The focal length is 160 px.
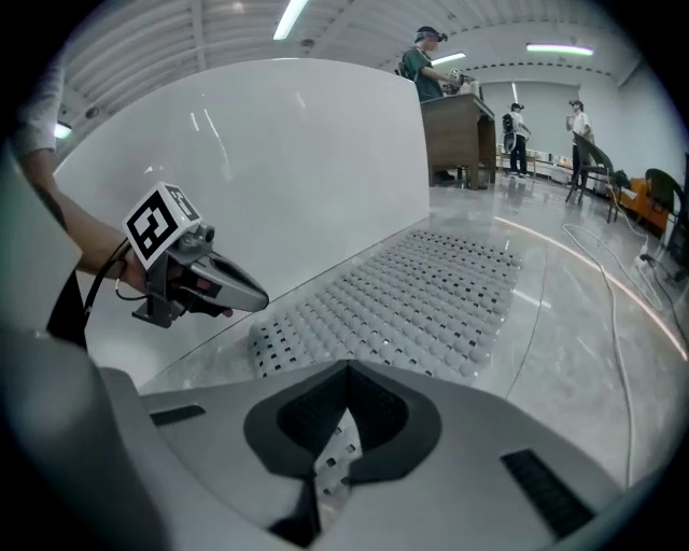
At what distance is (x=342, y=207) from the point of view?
423 mm

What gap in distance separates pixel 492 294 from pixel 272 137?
55.1cm

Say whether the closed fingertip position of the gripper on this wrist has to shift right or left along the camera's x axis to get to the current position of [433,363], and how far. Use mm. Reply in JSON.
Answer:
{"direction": "right", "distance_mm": 131}

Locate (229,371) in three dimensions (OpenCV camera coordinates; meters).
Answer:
(-0.240, 0.181, 0.265)

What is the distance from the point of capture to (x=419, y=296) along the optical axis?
0.315 m

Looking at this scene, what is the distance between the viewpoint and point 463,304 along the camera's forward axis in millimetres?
272

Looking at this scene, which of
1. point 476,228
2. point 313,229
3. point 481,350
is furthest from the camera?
point 476,228

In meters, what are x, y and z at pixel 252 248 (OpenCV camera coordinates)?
(-0.217, -0.078, 0.336)

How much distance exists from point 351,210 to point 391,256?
174 millimetres

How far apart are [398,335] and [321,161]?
412 mm

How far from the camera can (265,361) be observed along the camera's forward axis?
270mm

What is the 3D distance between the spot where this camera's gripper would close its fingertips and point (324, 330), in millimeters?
204

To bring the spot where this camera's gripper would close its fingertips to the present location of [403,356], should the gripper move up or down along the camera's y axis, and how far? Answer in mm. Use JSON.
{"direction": "down", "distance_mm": 59}

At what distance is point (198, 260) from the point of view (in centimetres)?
15.3

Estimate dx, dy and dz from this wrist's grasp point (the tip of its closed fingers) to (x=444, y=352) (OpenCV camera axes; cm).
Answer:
(15.2, 5.3, 11.1)

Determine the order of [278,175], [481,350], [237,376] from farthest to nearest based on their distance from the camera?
[278,175]
[237,376]
[481,350]

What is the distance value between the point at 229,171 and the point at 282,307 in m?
0.321

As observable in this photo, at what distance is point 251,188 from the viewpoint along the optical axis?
0.928 feet

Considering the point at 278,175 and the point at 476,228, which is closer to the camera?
the point at 278,175

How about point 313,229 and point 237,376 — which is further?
point 313,229

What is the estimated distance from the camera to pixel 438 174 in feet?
4.156

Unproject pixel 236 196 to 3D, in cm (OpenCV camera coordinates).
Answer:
(-22.7, -17.5, 27.2)

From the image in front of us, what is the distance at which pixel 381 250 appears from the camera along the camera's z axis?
1.642 feet

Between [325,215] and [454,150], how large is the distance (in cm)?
119.5

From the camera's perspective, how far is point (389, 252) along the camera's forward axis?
0.476 meters

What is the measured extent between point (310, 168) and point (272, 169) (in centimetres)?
8.8

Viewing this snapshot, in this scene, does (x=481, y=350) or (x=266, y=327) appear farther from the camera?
(x=266, y=327)
